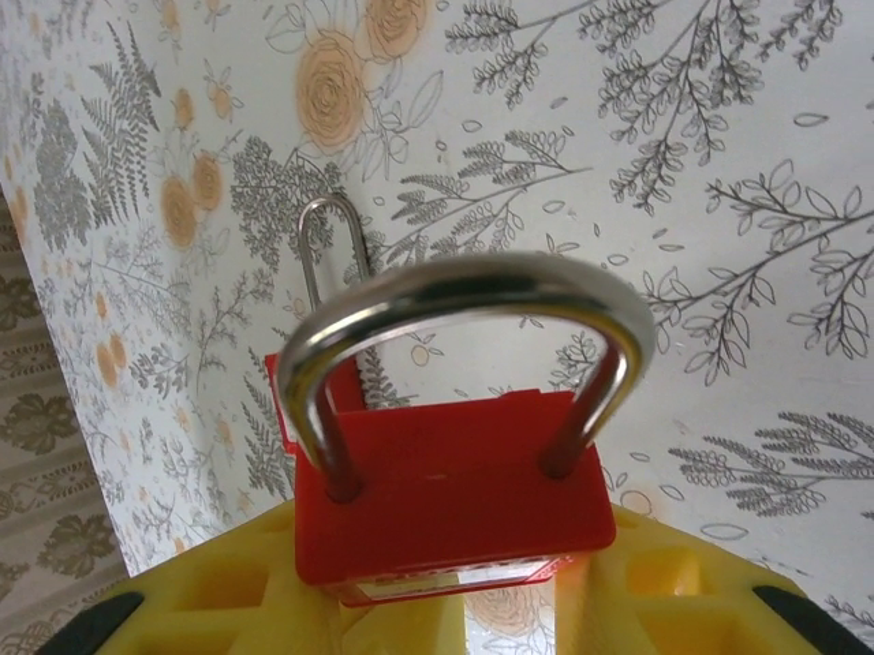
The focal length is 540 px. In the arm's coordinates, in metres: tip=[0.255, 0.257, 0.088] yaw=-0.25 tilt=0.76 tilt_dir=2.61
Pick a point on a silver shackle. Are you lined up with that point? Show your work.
Silver shackle: pixel (464, 294)
Where the gripper would land if it went straight down: (629, 403)
Offset right in the image ≈ 0.029 m (measured in the arm's xy plane; from this camera angle, the point appears left of the landing spot)
Offset up in the image ≈ 0.050 m
Image right, in the arm's axes = (cos(yaw), sin(yaw)) = (cos(-0.25), sin(-0.25)) = (0.969, -0.247)
Image up, in the arm's axes = (-sin(yaw), cos(yaw)) = (0.247, 0.969)
Move = offset right · image right + offset up · image up = 0.029 · (0.969, -0.247) + 0.050 · (0.247, 0.969) = (0.040, 0.041) m
New position = tip + move = (0.255, 0.257) + (0.040, 0.041) = (0.295, 0.298) m
Length of the move = √(0.040² + 0.041²) = 0.057 m
Lined up (within 0.02 m)? 0.057 ≥ 0.02, so no
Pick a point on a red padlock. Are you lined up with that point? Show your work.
Red padlock: pixel (458, 498)
Where the gripper would land if it went straight down: (629, 403)
Offset right in the image ≈ 0.016 m (measured in the arm's xy plane; from this camera angle, the point appears left of the landing spot)
Offset up in the image ≈ 0.021 m (measured in the arm's xy plane; from this camera angle, the point appears below the landing spot)
Image right, in the arm's axes = (cos(yaw), sin(yaw)) = (cos(-0.25), sin(-0.25)) = (0.969, -0.247)
Image up, in the arm's axes = (-sin(yaw), cos(yaw)) = (0.247, 0.969)
Move = offset right · image right + offset up · image up = 0.016 · (0.969, -0.247) + 0.021 · (0.247, 0.969) = (0.021, 0.016) m
New position = tip + move = (0.255, 0.257) + (0.021, 0.016) = (0.276, 0.273) m
Length of the move = √(0.021² + 0.016²) = 0.026 m
Lined up (within 0.02 m)? 0.026 ≥ 0.02, so no
